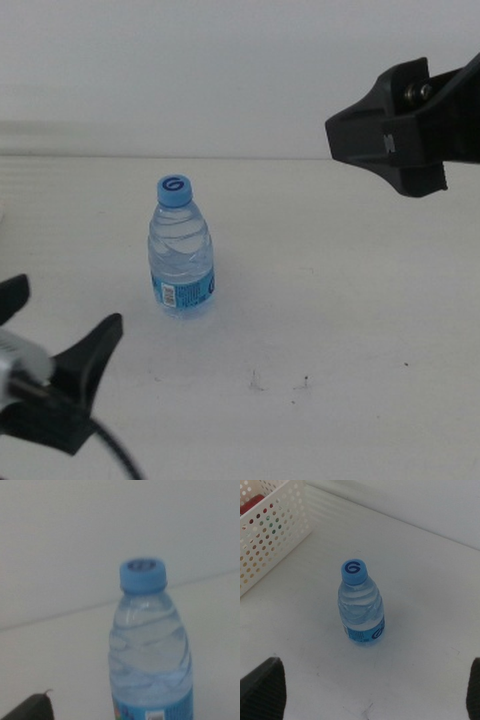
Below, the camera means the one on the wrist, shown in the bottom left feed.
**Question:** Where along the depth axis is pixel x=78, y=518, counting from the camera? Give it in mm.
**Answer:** It's 512 millimeters away.

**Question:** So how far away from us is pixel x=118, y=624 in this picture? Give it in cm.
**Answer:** It's about 27.7 centimeters away.

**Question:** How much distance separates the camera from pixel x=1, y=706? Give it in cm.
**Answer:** Its depth is about 41.2 centimeters.

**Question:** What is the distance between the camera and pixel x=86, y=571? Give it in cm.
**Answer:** Somewhere near 54.9 centimeters.

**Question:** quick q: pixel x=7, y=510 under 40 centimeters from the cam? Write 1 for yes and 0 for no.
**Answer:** 0

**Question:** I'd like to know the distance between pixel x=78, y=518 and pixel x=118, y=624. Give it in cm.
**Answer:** I'd say 26.7 centimeters.

